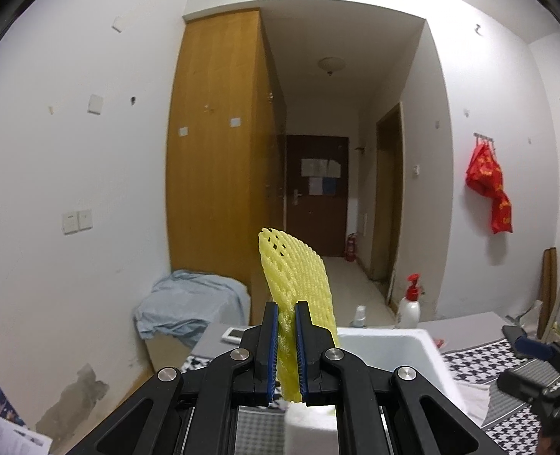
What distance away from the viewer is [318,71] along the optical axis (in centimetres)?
237.7

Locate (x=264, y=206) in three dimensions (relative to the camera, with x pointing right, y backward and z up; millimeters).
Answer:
(-133, -2041, 183)

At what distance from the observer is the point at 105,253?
0.900 meters

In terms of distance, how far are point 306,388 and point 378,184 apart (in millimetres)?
2958

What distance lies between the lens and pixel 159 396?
0.051m

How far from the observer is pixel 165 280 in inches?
54.94

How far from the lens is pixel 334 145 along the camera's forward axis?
3.744 metres

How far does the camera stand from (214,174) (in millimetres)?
1422

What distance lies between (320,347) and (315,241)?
3973 mm

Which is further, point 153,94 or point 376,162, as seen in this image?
point 376,162

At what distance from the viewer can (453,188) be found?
3.844 feet

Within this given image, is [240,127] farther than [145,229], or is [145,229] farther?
[240,127]

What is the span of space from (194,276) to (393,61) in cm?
274.9

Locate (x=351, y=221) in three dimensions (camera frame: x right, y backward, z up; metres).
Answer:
(1.208, -3.888, 0.114)

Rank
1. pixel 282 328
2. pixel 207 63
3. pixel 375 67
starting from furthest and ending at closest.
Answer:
pixel 375 67
pixel 207 63
pixel 282 328

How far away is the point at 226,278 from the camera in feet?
4.798

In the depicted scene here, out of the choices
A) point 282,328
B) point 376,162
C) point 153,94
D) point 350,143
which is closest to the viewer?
point 282,328

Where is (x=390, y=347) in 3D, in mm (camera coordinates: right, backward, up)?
(155, -274, -165)

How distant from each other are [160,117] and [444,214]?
1.966 m

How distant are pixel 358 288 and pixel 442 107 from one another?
2.171m

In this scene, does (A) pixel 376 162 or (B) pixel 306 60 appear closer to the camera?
(B) pixel 306 60

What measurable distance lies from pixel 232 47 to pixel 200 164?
0.886 metres

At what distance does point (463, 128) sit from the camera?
43.14 inches
